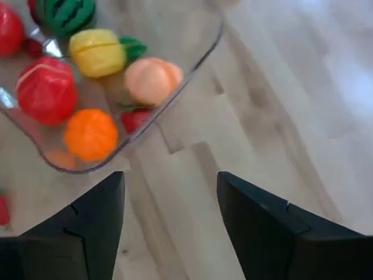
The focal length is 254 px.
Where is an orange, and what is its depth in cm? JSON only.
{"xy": [91, 134], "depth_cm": 23.5}
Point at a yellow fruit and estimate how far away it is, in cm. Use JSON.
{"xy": [96, 50], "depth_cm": 24.8}
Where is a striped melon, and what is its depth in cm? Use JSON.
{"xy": [65, 15], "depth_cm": 25.5}
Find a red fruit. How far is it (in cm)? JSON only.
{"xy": [47, 89], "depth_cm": 22.9}
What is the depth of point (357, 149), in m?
0.281
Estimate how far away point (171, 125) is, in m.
0.281
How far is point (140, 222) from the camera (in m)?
0.256
